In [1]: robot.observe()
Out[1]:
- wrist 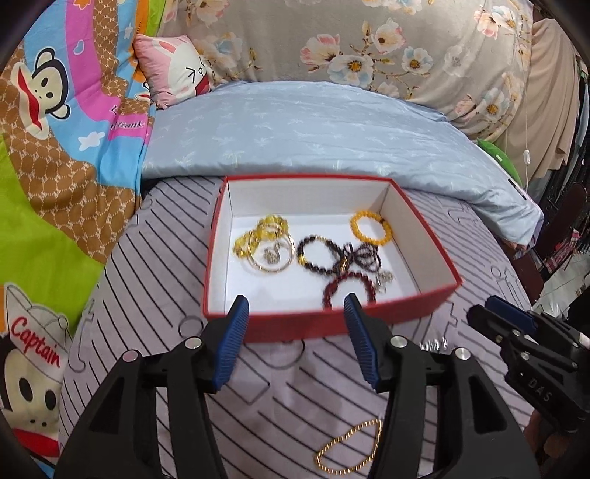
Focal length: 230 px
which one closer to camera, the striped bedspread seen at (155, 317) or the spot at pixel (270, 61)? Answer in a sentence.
The striped bedspread seen at (155, 317) is in front.
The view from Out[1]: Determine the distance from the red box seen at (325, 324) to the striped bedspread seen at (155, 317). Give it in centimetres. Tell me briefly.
approx 16.9 cm
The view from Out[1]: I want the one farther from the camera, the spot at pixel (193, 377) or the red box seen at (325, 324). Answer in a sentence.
It would be the red box seen at (325, 324).
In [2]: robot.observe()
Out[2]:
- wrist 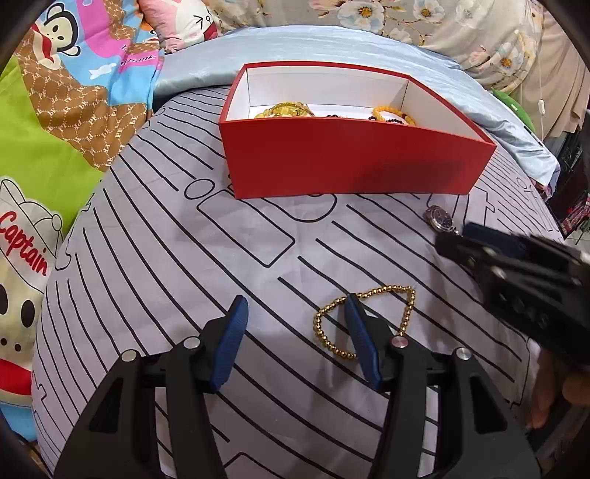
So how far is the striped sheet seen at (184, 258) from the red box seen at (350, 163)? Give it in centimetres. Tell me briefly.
Close to 12.9 cm.
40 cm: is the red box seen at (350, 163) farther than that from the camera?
no
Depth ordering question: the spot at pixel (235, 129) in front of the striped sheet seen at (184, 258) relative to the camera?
yes
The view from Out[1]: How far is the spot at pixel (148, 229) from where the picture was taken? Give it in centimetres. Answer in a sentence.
That's 27.5 cm.
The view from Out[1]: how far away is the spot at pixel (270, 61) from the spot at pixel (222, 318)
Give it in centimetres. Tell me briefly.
About 111.4 cm, straight-line.
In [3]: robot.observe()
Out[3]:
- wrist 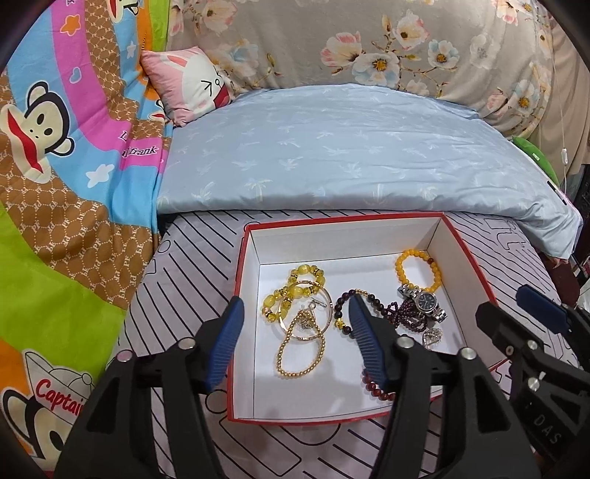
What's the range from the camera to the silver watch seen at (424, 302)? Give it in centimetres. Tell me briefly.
About 19.8 cm from the camera.
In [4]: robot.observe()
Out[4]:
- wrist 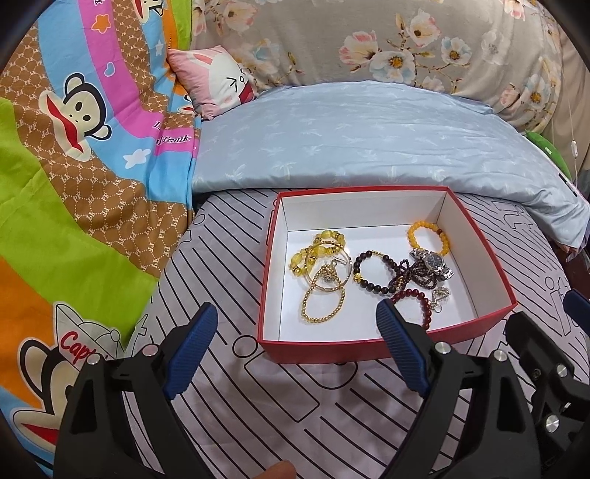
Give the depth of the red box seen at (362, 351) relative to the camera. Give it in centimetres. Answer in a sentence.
Its depth is about 15.3 cm.
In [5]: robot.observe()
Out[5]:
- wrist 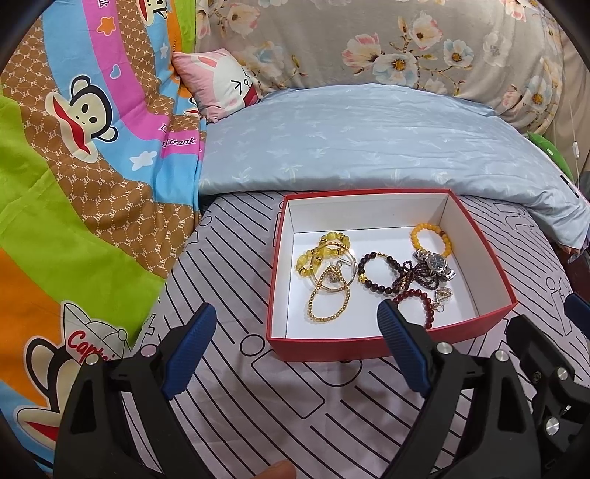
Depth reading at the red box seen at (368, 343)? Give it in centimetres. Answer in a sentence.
It's about 14.9 cm away.
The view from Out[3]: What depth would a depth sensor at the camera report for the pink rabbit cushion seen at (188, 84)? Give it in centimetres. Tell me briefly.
Around 59.4 cm.
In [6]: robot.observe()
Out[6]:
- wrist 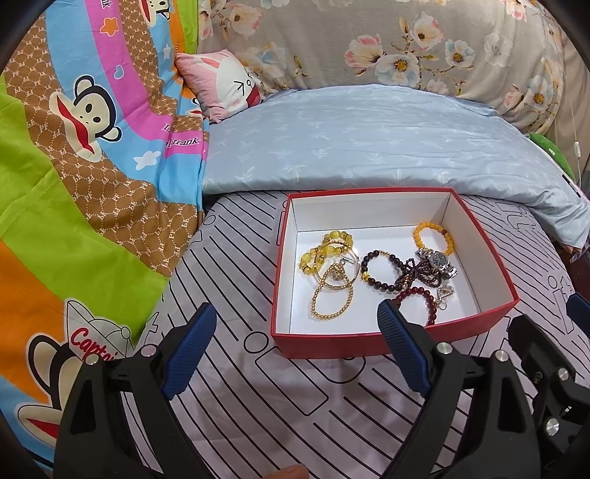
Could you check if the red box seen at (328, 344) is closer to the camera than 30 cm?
yes
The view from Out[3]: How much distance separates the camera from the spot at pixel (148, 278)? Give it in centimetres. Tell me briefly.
26.2 cm or so.
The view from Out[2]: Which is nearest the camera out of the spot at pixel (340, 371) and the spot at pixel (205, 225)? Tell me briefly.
Going with the spot at pixel (340, 371).
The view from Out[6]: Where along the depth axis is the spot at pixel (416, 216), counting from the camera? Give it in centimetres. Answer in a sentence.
Its depth is about 28.8 cm.
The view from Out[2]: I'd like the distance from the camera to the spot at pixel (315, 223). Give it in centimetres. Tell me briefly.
15.6 cm.
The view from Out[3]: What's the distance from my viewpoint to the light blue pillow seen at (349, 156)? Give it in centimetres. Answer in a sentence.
I'd estimate 39.1 cm.
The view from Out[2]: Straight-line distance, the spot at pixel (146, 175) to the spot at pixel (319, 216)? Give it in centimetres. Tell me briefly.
About 17.0 cm apart.
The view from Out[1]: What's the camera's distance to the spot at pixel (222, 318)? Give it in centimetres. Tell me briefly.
Maybe 9.4 cm.
